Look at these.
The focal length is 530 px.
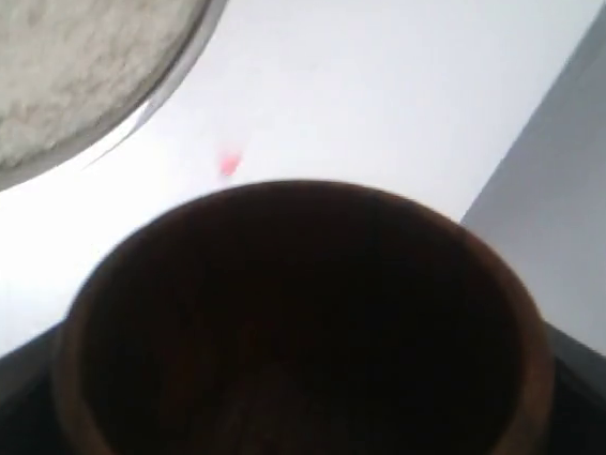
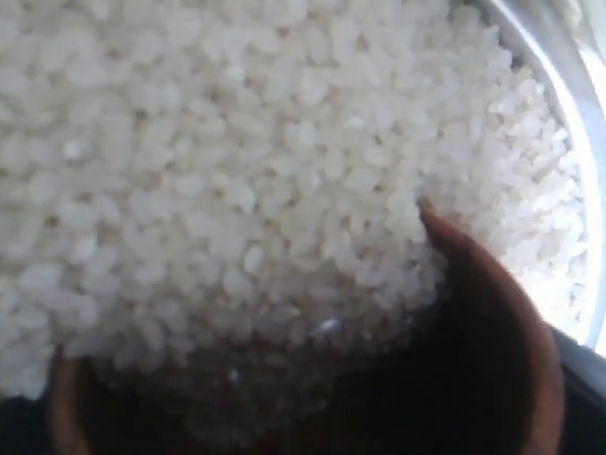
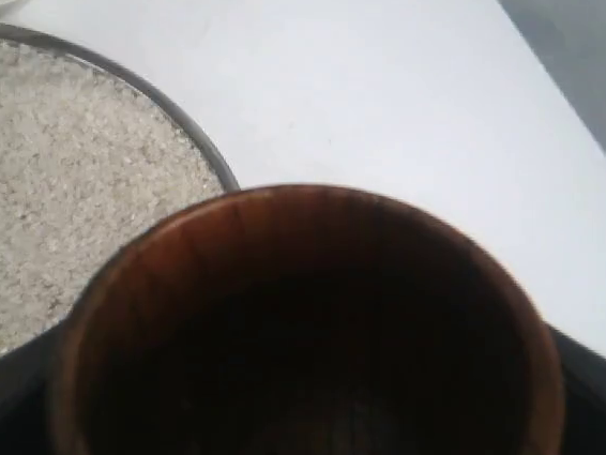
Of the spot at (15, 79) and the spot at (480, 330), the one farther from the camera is the spot at (15, 79).
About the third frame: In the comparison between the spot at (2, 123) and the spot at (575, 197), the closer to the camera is the spot at (2, 123).
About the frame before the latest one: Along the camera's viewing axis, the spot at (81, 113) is 7.1 cm out.
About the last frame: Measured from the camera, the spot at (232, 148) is 31.2 cm away.
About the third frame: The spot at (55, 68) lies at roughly 26.3 cm from the camera.
